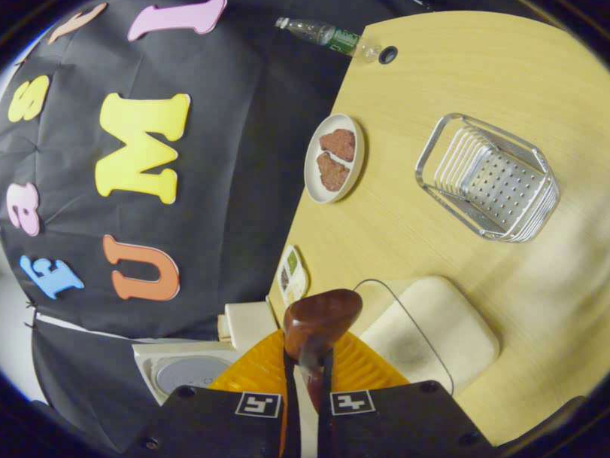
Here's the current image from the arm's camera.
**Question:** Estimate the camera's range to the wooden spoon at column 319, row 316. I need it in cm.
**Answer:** Approximately 9 centimetres.

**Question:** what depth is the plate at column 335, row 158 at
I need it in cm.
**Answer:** It's 49 centimetres away.

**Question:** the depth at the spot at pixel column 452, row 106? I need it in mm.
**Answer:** I'd say 229 millimetres.

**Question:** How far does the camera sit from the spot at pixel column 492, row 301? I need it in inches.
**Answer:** 7 inches from the camera.

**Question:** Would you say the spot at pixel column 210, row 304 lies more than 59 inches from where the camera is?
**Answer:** no

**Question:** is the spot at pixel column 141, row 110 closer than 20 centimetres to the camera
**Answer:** no

